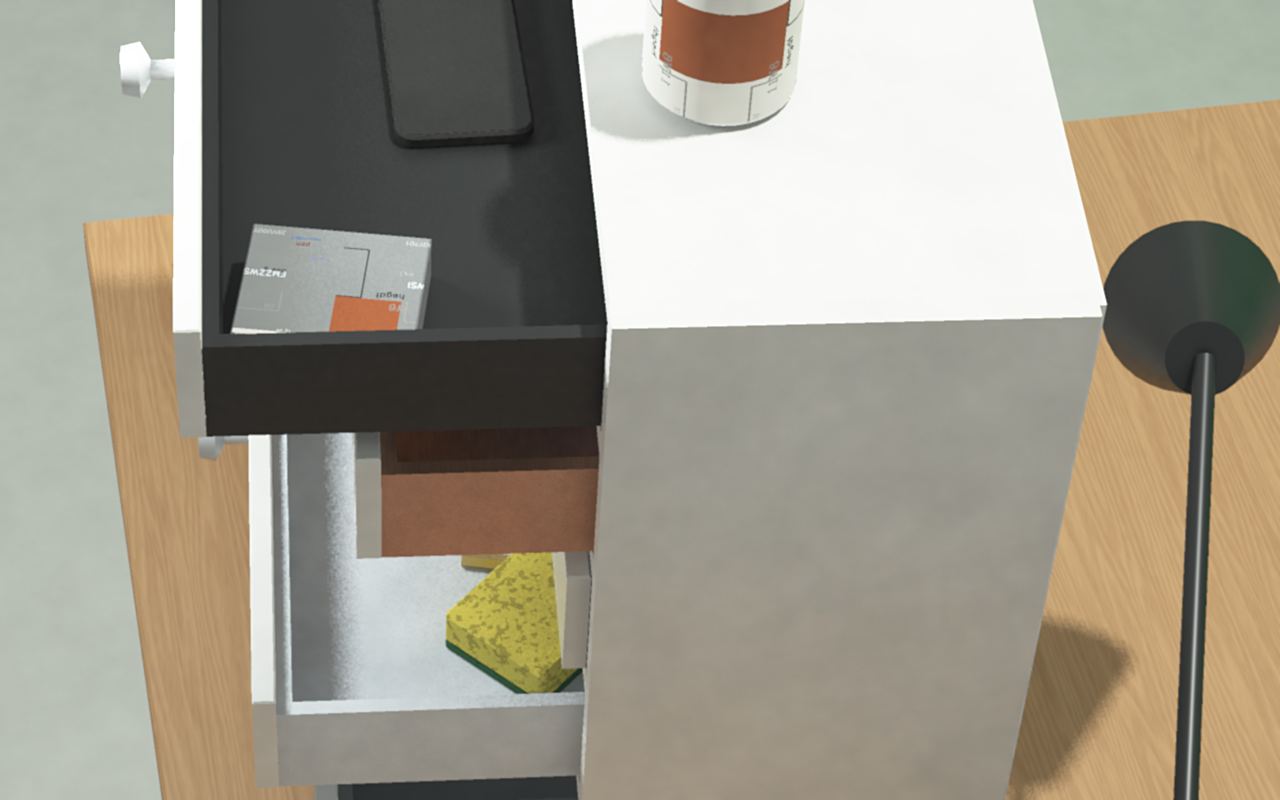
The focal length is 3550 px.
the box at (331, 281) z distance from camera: 168 cm.
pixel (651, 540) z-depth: 169 cm.
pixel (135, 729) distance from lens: 317 cm.
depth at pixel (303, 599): 192 cm.
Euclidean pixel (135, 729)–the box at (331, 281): 156 cm.
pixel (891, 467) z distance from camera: 166 cm.
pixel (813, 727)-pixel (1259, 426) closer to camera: Pixel (813, 727).
